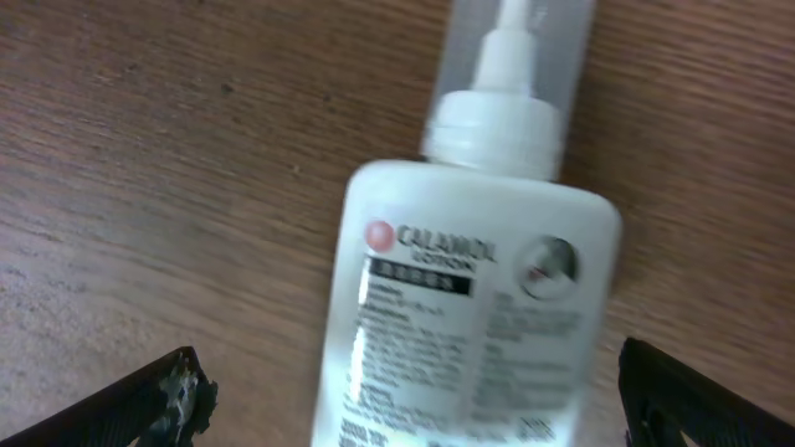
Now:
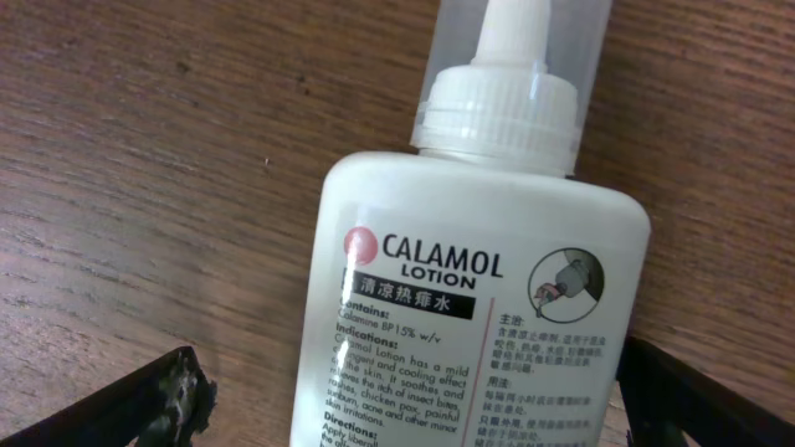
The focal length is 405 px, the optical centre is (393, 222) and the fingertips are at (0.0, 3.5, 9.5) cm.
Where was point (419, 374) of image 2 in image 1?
[428, 343]
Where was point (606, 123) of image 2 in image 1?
[590, 136]
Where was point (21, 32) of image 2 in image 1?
[91, 60]
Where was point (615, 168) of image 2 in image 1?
[598, 174]
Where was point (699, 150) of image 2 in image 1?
[669, 160]
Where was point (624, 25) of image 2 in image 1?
[602, 54]
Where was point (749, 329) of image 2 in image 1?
[716, 316]
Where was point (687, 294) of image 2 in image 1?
[662, 285]
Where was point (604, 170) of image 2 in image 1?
[589, 176]
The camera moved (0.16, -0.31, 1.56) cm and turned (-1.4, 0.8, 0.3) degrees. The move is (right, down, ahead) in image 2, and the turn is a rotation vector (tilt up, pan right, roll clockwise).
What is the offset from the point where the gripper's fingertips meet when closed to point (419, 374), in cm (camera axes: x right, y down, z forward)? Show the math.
In image 1: (428, 343)
Lens distortion: small
Without the rotation = (428, 343) rotated by (1.4, -0.8, -0.3) degrees = (423, 332)
Disparity in y = 332 - 374 = -42 px
Pixels from centre = 332 - 222 = 110 px
Depth = (focal length * move down - pixels from centre * move ahead) / disparity = (405 * (-0.31) - 110 * 1.56) / (-42) = (-125.55 - 171.6) / (-42) = -297.15 / (-42) = 7.1 cm
Right of the camera = (x - centre x) * depth / focal length = (419 - 393) * 7.1 / 405 = 0.5 cm
Down from the camera = (y - centre y) * depth / focal length = (374 - 222) * 7.1 / 405 = 2.7 cm
Offset = (right, down, depth) - fingertips = (0.5, 2.7, 7.1) - (0.0, 3.5, 9.5) = (0.5, -0.8, -2.4) cm
Between the fingers? maybe
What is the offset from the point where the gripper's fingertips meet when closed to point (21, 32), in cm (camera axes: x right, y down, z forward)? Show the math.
In image 1: (91, 60)
Lens distortion: small
Without the rotation = (91, 60) rotated by (1.4, -0.8, -0.3) degrees = (78, 48)
Disparity in x = 78 - 21 = 57 px
Pixels from centre = 78 - 393 = -315 px
Depth = (focal length * move right - pixels from centre * move ahead) / disparity = (405 * 0.16 - (-315) * 1.56) / 57 = (64.8 - (-491.4)) / 57 = 556.2 / 57 = 9.8 cm
Right of the camera = (x - centre x) * depth / focal length = (21 - 393) * 9.8 / 405 = -9.0 cm
Down from the camera = (y - centre y) * depth / focal length = (32 - 222) * 9.8 / 405 = -4.6 cm
Offset = (right, down, depth) - fingertips = (-9.0, -4.6, 9.8) - (0.0, 3.5, 9.5) = (-9.0, -8.1, 0.3) cm
Between the fingers? no
